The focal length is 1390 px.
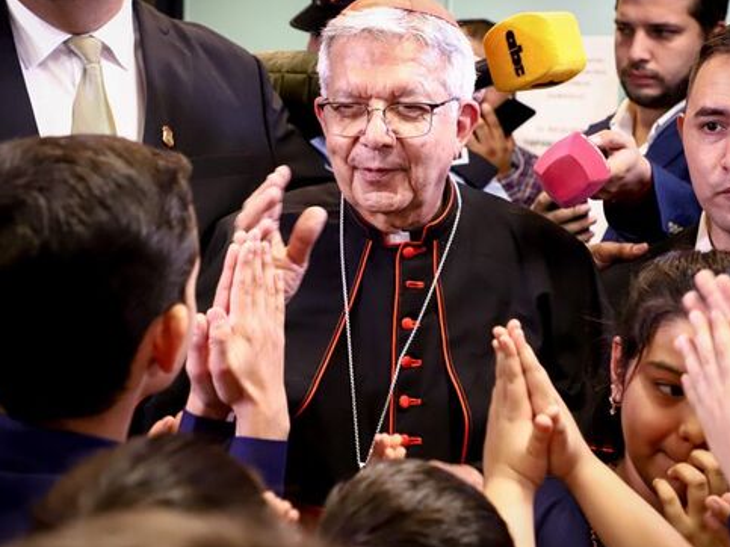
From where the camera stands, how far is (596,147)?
2245 millimetres

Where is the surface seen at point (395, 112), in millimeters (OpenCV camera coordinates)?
(44, -234, 2020)

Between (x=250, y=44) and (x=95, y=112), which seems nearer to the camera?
(x=95, y=112)

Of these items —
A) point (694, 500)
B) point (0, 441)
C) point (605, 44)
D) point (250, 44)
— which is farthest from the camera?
point (250, 44)

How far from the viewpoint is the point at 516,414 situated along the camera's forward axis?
1.66 metres

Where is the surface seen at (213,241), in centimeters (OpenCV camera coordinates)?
(-24, -5, 217)

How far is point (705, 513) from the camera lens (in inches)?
63.6

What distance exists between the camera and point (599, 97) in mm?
4237

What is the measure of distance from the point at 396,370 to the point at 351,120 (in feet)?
1.24

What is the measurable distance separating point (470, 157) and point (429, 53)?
4.06ft

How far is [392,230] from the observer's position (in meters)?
2.14

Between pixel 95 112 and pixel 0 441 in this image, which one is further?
pixel 95 112

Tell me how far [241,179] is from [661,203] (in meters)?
0.72

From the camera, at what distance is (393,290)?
7.04ft

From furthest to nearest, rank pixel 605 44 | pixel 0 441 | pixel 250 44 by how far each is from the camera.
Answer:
pixel 250 44, pixel 605 44, pixel 0 441

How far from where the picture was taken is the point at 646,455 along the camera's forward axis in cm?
176

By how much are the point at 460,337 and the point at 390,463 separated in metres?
0.85

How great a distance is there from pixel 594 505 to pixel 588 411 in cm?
44

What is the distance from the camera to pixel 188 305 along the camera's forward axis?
1.31 meters

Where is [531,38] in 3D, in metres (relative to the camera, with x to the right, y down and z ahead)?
(0.27, -0.38, 2.24)

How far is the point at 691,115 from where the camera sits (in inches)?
83.5

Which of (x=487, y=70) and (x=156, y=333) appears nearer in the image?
(x=156, y=333)

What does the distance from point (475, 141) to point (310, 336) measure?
155cm
